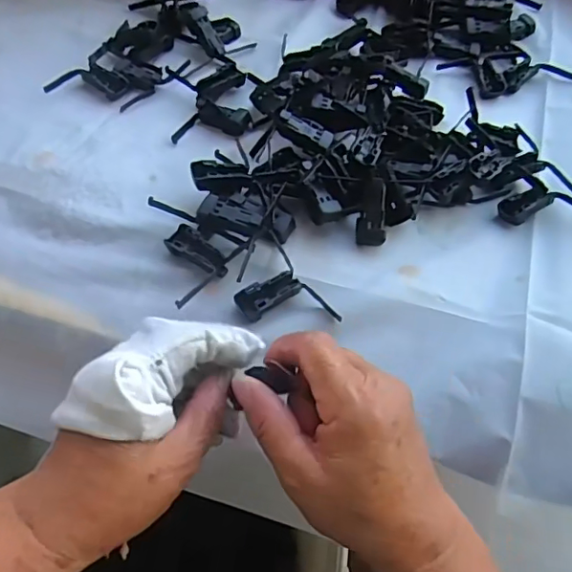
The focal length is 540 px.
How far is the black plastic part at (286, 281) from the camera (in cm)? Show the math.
Endpoints: (269, 233), (340, 322)
Physical size ≈ 7.8 cm
Size in pixels = √((340 − 269)² + (322 − 233)²) = 114 px
Depth = focal length × physical size / size in pixels = 540 × 7.8 / 114 = 36.9 cm
